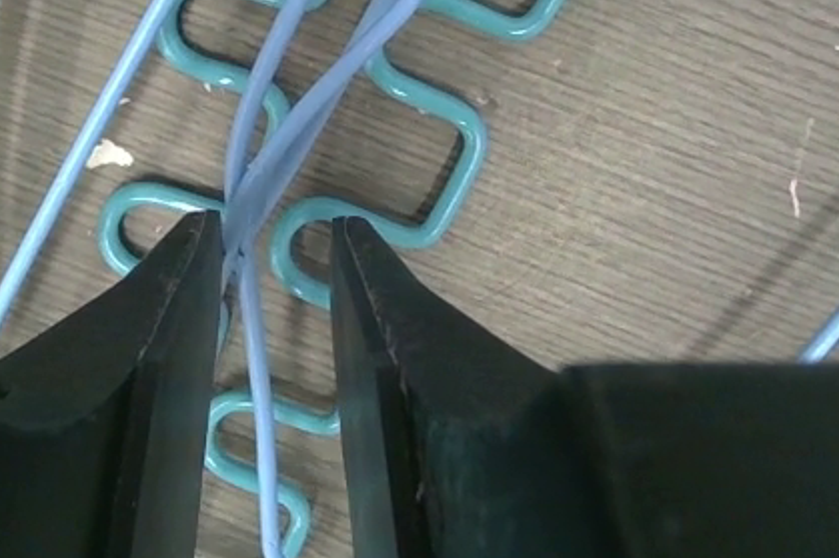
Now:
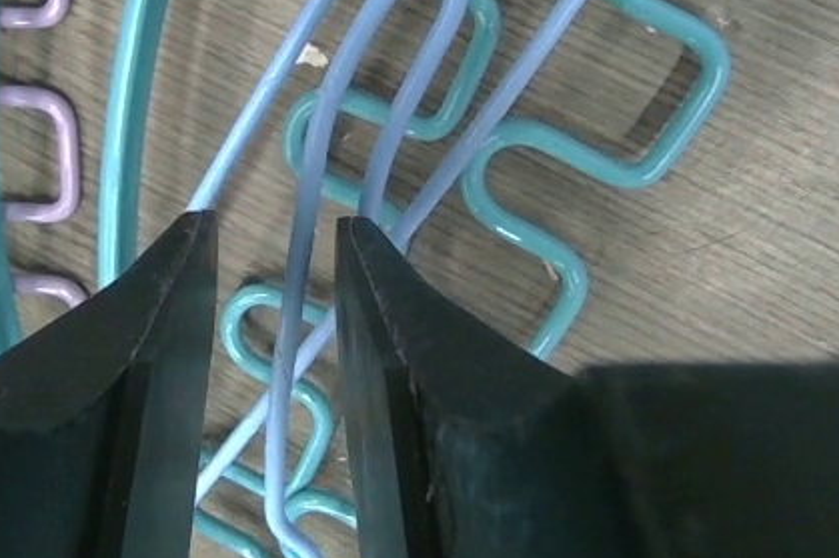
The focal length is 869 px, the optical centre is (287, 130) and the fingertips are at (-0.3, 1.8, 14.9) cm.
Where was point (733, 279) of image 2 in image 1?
[515, 323]
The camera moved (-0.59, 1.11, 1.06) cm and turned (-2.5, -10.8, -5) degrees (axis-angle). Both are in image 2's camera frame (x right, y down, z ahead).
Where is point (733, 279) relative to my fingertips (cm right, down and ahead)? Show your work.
Same point in image 1: (515, 323)
Lens distortion: small
With the camera's turn undone = (515, 323) rotated by (2.5, 10.8, 5) degrees = (680, 323)
Disparity in x = 680 - 733 = -53 px
Pixels from centre = 680 - 287 = 393 px
Depth = (focal length * move right - pixels from centre * move ahead) / disparity = (869 * (-0.59) - 393 * 1.06) / (-53) = (-512.71 - 416.58) / (-53) = -929.29 / (-53) = 17.5 cm
Right of the camera = (x - centre x) * depth / focal length = (733 - 287) * 17.5 / 869 = 9.0 cm
Down from the camera = (y - centre y) * depth / focal length = (279 - 130) * 17.5 / 869 = 3.0 cm
From the fingertips = (right, down, depth) - fingertips = (9.0, 3.0, 17.5) - (-0.3, 1.8, 14.9) = (9.3, 1.2, 2.6) cm
Would the fingertips close on that exact spot? no
